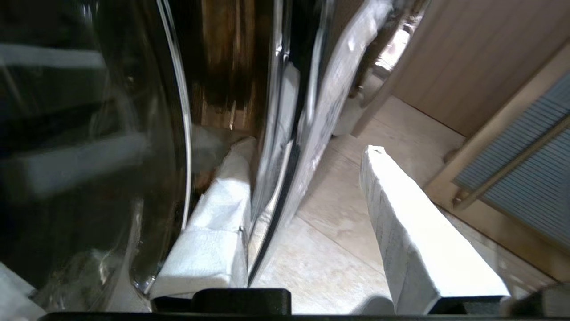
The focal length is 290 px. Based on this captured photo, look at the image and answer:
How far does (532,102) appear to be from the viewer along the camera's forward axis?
23.65 inches

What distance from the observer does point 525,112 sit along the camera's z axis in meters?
0.62
